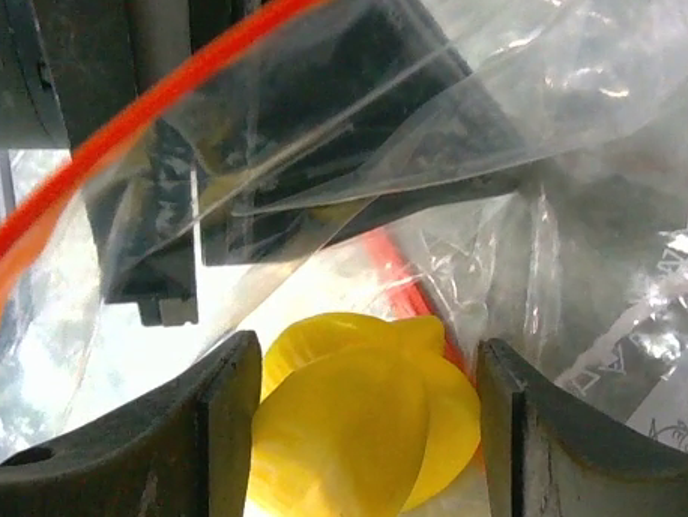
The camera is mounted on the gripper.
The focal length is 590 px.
1. I'd like the distance from the camera to the point at (547,307). In cm, please. Tell me briefly.
That's 15.3 centimeters.
2. Check whether the point at (295,465) lies at a greater depth than the point at (132,178). True or false?
True
3. For the log: distance between the point at (32,56) and the point at (424,292)? In cm, please. Tell me briefly.
Just about 12.7 centimeters.
4. Which of the point at (424,292) and the point at (655,102) is at the front, depth-wise? Tell me briefly.
The point at (655,102) is in front.
5. what depth is the point at (564,329) at
In cm, please. Tell me briefly.
Roughly 14.9 centimeters from the viewpoint.
6. How far away does the point at (32,56) sit from the point where this was shot? In cm, please. Tell me briefly.
8.7 centimeters, roughly.
